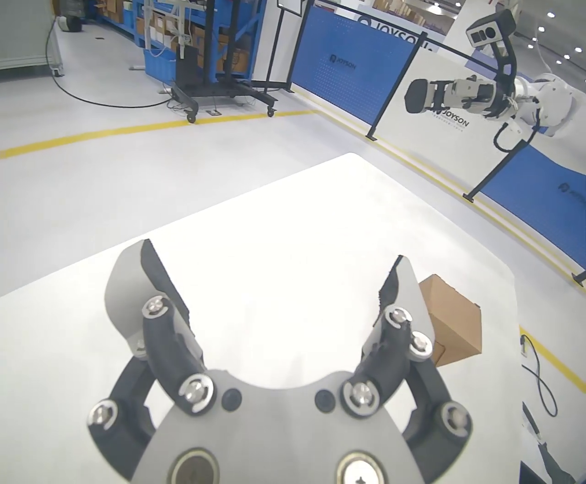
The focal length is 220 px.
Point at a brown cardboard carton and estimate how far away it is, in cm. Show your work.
Location: (454, 316)
Edge pixels: (447, 284), (460, 359)
Apparent size = √((460 − 447)² + (359 − 284)²) = 76 px
Actual size ≈ 10.0 cm
Depth = focal length × actual size / apparent size = 220 × 10.0 / 76 = 28.9 cm
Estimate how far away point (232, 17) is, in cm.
178.3
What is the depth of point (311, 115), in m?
2.908
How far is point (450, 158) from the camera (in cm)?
248.4
